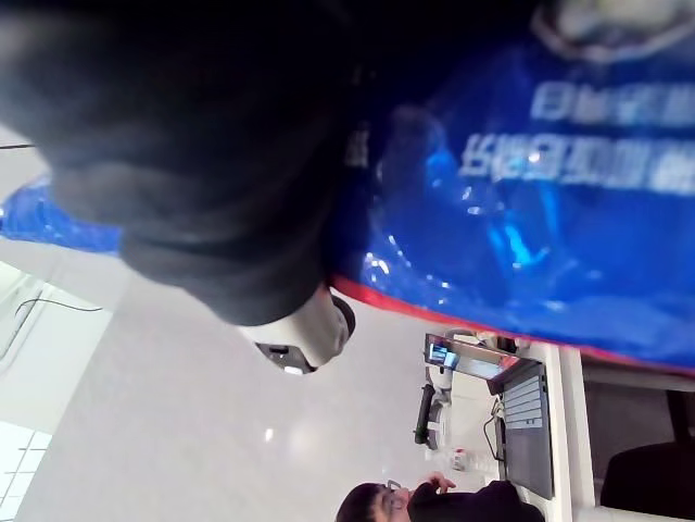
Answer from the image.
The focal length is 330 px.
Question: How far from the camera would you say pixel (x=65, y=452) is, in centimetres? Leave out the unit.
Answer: 143.8

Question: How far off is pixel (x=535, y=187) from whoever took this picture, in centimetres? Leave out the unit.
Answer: 6.0

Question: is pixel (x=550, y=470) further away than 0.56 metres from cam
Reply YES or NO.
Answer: YES.

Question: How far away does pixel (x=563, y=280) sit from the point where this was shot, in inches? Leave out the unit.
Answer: 2.4

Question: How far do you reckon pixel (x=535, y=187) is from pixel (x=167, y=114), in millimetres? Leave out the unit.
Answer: 62

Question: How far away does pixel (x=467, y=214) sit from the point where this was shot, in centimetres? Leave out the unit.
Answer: 6.6

